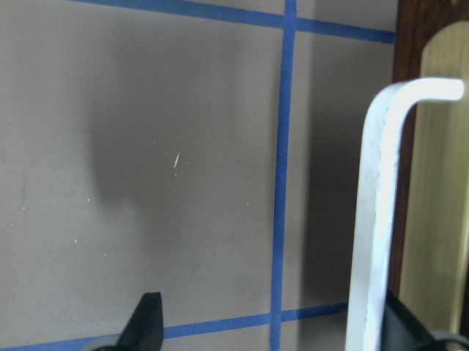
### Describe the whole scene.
A flat grey surface is crossed by blue lines that look like tape. On the right, a curved white handle stands out in front of a tan panel with a dark brown edge. Dark gripper parts show along the bottom of the photo.

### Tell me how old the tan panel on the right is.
Can't tell its age from the photo.

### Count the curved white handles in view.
Just one.

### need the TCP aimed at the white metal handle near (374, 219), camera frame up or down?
up

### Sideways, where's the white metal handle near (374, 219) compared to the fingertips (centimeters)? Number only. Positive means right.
3.7

